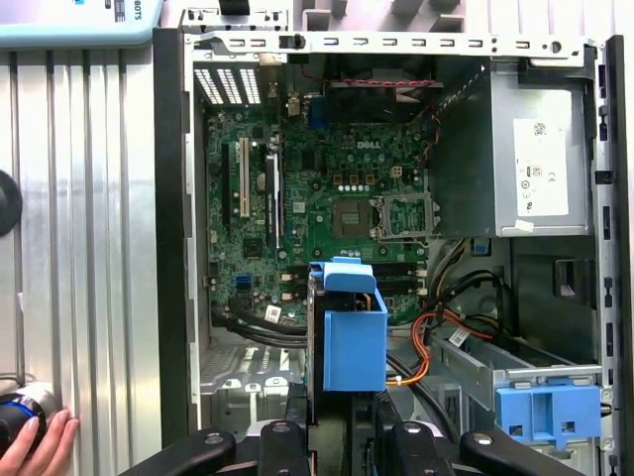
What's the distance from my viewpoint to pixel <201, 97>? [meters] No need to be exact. 0.41 m
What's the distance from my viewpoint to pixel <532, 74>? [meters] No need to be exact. 0.30 m
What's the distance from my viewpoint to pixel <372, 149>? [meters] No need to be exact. 0.45 m
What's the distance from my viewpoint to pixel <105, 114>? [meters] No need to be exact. 0.44 m
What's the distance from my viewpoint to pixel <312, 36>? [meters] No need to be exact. 0.29 m
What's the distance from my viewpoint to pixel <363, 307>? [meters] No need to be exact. 0.12 m
